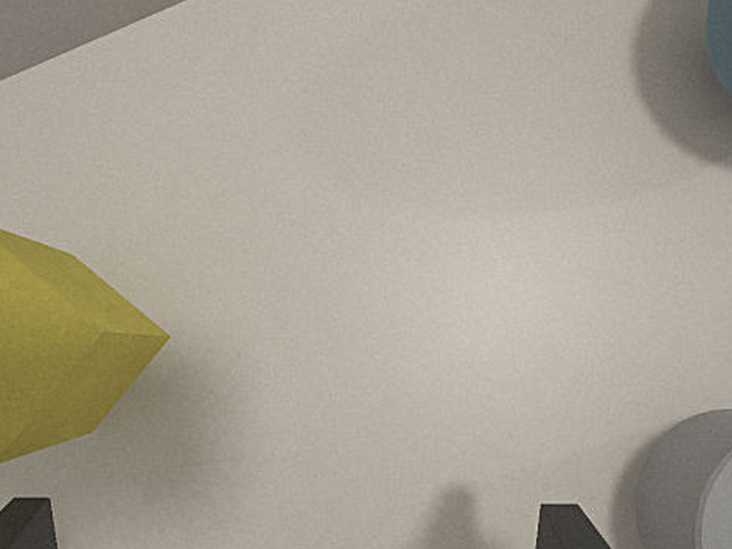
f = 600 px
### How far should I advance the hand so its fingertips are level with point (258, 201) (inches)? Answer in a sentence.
The approach-axis offset between the TCP and point (258, 201) is 2.8 inches.

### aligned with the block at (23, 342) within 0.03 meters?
no

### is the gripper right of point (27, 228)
yes

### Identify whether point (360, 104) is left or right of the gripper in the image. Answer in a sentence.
The lateral correction needed for point (360, 104) is to the right.

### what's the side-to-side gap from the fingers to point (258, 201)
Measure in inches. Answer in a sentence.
Relative to the jaws, the side-to-side position of point (258, 201) is 0.6 inches to the left.

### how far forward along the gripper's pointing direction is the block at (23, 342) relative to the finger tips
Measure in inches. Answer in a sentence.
The approach-axis offset between the TCP and the block at (23, 342) is 0.3 inches.

